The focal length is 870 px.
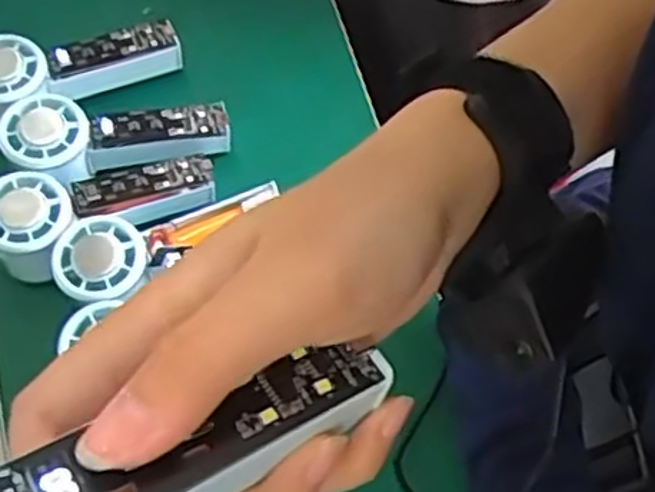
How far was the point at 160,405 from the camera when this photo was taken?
0.178m

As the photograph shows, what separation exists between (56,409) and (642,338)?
178mm

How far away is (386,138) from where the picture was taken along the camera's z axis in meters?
0.236

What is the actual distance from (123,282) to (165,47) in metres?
0.186

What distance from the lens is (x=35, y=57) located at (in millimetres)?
583

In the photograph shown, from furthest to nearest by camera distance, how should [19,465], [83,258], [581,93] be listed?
[83,258], [581,93], [19,465]

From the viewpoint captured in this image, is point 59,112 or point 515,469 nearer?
point 515,469

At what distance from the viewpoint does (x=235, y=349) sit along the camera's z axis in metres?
0.183

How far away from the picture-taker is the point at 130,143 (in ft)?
1.890

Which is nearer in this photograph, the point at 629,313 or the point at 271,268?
the point at 271,268

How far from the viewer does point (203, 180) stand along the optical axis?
0.576m

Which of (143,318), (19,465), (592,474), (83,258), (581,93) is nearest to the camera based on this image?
(19,465)

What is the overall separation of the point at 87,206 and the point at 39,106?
75mm

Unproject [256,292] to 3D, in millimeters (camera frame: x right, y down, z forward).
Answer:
(-15, 10, 185)

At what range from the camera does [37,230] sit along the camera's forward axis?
531 mm

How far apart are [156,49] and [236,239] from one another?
441 mm

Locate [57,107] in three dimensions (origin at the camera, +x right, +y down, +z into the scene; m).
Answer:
(-0.175, -0.090, 0.564)

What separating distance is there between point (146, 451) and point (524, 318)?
120 mm

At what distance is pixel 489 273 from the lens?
0.844 feet

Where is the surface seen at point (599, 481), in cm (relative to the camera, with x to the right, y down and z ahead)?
(10.0, 8.7, 32.0)

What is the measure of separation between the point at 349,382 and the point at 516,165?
0.285ft

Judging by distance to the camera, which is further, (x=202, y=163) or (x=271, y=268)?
(x=202, y=163)

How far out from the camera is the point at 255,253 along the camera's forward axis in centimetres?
19.4
